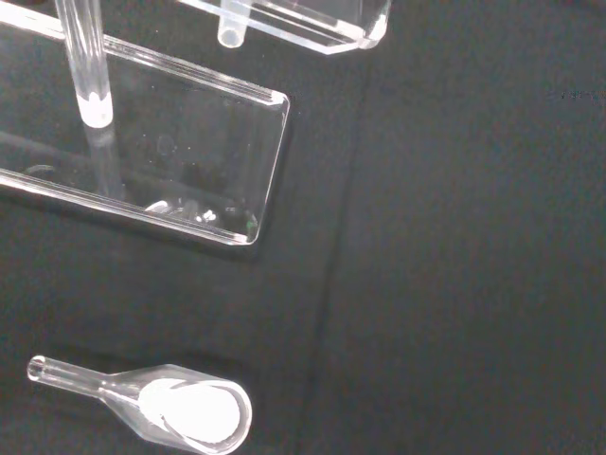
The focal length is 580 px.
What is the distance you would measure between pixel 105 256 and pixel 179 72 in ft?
0.383

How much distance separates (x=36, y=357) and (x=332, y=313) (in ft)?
0.498

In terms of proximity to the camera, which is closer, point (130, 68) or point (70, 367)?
point (70, 367)

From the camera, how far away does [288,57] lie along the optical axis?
0.365 metres

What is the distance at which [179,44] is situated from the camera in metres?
0.347

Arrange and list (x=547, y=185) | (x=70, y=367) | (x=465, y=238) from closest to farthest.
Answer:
(x=70, y=367), (x=465, y=238), (x=547, y=185)

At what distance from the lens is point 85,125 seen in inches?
12.46

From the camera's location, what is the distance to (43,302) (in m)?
0.288

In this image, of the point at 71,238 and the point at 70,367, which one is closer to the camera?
the point at 70,367

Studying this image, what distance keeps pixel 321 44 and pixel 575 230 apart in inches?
11.59

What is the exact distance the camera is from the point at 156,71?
33.7 cm

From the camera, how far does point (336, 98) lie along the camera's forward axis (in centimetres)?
36.6

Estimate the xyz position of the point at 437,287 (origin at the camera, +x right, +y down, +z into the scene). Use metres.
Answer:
(0.080, 0.036, 0.349)

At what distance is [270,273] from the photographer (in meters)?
0.323

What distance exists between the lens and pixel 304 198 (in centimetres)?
34.1

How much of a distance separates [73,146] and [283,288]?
5.38 inches

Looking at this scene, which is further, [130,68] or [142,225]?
[130,68]

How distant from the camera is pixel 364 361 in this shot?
12.76 inches

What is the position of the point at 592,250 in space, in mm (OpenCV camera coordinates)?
(190, 15, 387)

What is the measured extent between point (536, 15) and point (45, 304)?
1.257 feet

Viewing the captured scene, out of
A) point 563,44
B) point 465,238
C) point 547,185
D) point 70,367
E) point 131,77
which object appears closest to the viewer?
point 70,367

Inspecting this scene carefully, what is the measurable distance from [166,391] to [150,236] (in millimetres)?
83

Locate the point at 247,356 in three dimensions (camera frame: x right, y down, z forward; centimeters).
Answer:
(-3.1, 6.8, 30.8)
